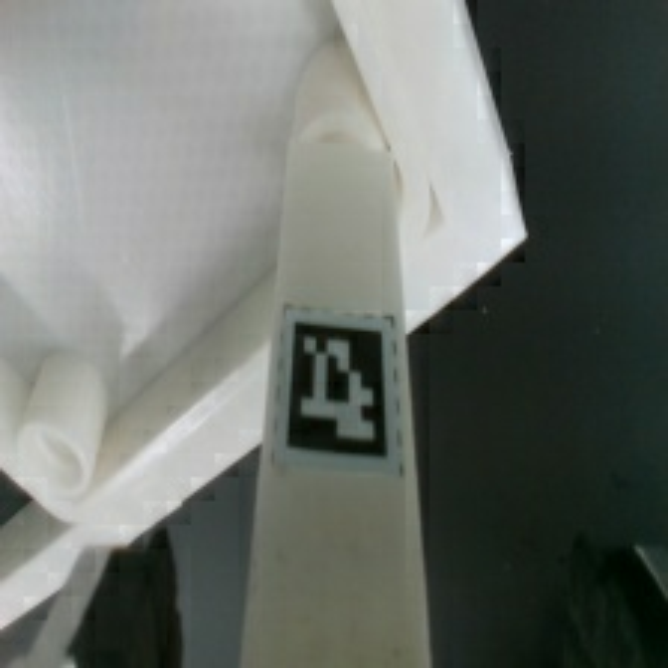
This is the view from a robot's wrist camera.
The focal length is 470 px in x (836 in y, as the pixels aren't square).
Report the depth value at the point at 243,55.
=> 165 millimeters.
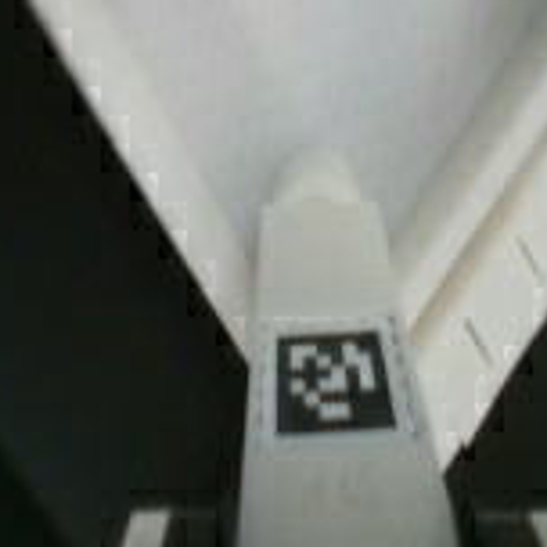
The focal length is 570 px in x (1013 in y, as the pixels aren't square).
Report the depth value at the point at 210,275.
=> 170 millimeters.
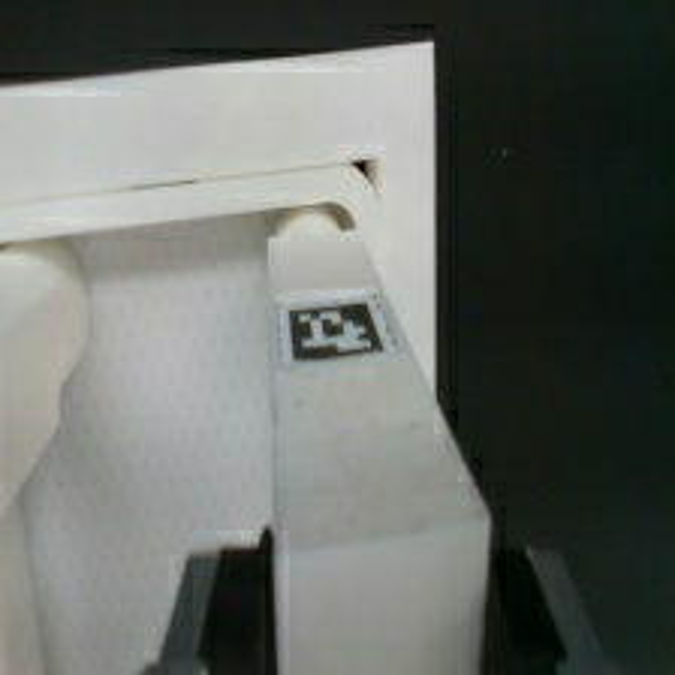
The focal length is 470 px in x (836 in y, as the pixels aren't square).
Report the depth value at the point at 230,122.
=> 159 millimeters.
